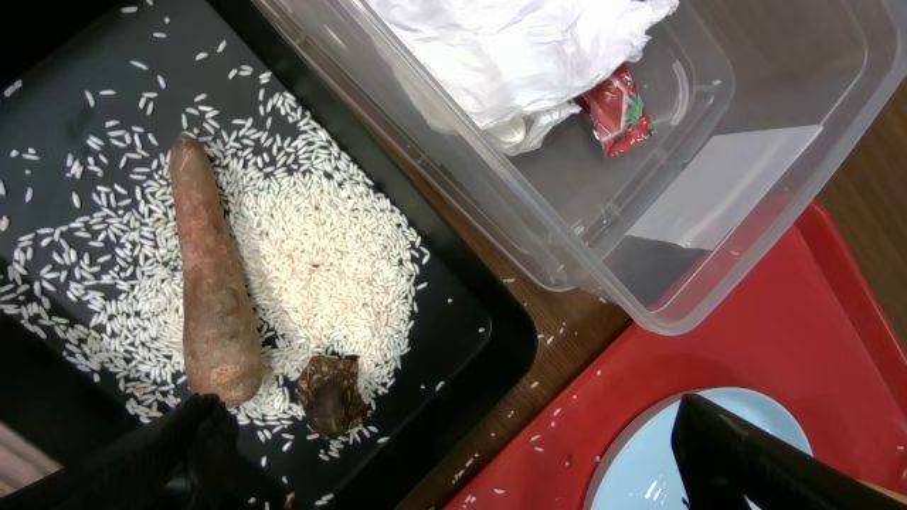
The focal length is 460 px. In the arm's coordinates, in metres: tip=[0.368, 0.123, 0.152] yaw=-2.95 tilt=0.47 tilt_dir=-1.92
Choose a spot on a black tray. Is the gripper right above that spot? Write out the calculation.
Black tray: pixel (61, 410)
Where the gripper would land: (377, 301)
Gap right in the picture ~ -0.143 m
Gap up in the picture ~ -0.043 m
Picture right, in the arm's axes = (cos(yaw), sin(yaw)) = (cos(-2.95), sin(-2.95)) = (-0.982, -0.190)
Picture up, in the arm's axes = (-sin(yaw), cos(yaw)) = (0.190, -0.982)
Move = gap right * picture right + gap up * picture up = -0.143 * (-0.982, -0.190) + (-0.043) * (0.190, -0.982) = (0.132, 0.069) m
Goal = tip + move = (0.368, 0.123) + (0.132, 0.069) = (0.500, 0.192) m
Length of the move = sqrt(0.132**2 + 0.069**2) = 0.149 m
Lined up (within 0.02 m)? 0.149 >= 0.02, so no
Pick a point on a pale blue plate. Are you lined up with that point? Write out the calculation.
Pale blue plate: pixel (638, 483)
Where the gripper would land: (377, 301)
Gap right in the picture ~ 0.170 m
Gap up in the picture ~ -0.128 m
Picture right, in the arm's axes = (cos(yaw), sin(yaw)) = (cos(-2.95), sin(-2.95)) = (-0.982, -0.190)
Picture up, in the arm's axes = (-sin(yaw), cos(yaw)) = (0.190, -0.982)
Move = gap right * picture right + gap up * picture up = 0.170 * (-0.982, -0.190) + (-0.128) * (0.190, -0.982) = (-0.191, 0.093) m
Goal = tip + move = (0.368, 0.123) + (-0.191, 0.093) = (0.177, 0.216) m
Length of the move = sqrt((-0.191)**2 + 0.093**2) = 0.212 m
Lined up (within 0.02 m)? 0.212 >= 0.02, so no
